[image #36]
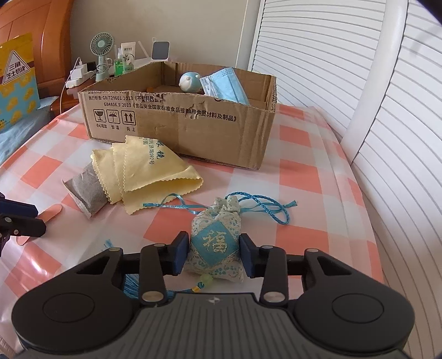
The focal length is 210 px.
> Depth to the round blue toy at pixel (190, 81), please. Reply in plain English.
The depth of the round blue toy at pixel (190, 81) is 13.6 inches.
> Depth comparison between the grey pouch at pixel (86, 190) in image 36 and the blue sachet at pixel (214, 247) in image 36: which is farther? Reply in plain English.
For the grey pouch at pixel (86, 190) in image 36 versus the blue sachet at pixel (214, 247) in image 36, the deeper object is the grey pouch.
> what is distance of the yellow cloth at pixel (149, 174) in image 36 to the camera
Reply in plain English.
The camera sees the yellow cloth at pixel (149, 174) in image 36 at a depth of 7.7 inches.
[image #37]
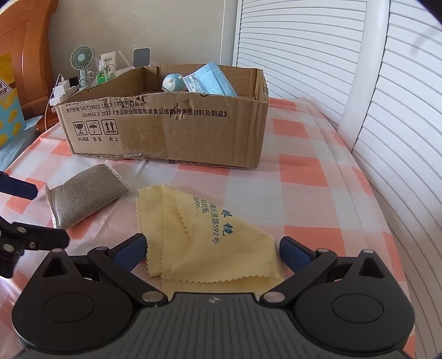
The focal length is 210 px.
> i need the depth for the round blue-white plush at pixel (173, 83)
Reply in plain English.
The estimated depth of the round blue-white plush at pixel (173, 83) from the camera is 12.8 inches.
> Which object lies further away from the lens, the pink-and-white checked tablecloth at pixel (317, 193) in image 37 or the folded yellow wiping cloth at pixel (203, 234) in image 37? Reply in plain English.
Of the pink-and-white checked tablecloth at pixel (317, 193) in image 37 and the folded yellow wiping cloth at pixel (203, 234) in image 37, the one with the larger depth is the pink-and-white checked tablecloth.
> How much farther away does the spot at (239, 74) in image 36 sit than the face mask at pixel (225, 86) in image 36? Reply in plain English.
The depth of the spot at (239, 74) in image 36 minus the depth of the face mask at pixel (225, 86) in image 36 comes out to 4.7 inches.
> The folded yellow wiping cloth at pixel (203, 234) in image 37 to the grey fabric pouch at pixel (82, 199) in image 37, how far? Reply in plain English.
The direct distance between the folded yellow wiping cloth at pixel (203, 234) in image 37 and the grey fabric pouch at pixel (82, 199) in image 37 works out to 4.5 inches.
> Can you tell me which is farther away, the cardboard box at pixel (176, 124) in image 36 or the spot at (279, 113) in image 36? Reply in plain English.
Given the cardboard box at pixel (176, 124) in image 36 and the spot at (279, 113) in image 36, the farther one from the lens is the spot at (279, 113) in image 36.
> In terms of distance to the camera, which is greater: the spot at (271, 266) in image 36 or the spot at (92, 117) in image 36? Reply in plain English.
Comparing how far the spot at (271, 266) in image 36 and the spot at (92, 117) in image 36 are from the camera, the farther is the spot at (92, 117) in image 36.
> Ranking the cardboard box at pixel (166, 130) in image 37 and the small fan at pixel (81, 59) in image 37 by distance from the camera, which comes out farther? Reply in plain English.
Depth comparison of the cardboard box at pixel (166, 130) in image 37 and the small fan at pixel (81, 59) in image 37: the farther is the small fan.
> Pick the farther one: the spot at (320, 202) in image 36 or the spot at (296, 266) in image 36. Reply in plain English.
Of the spot at (320, 202) in image 36 and the spot at (296, 266) in image 36, the one farther from the camera is the spot at (320, 202) in image 36.
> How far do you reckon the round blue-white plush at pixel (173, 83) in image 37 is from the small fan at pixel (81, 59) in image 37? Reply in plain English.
Measured in 3D, the distance from the round blue-white plush at pixel (173, 83) in image 37 to the small fan at pixel (81, 59) in image 37 is 22.4 inches.
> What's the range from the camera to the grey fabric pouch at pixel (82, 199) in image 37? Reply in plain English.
The distance between the lens and the grey fabric pouch at pixel (82, 199) in image 37 is 6.2 inches.
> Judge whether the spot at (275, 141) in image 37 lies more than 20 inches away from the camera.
no
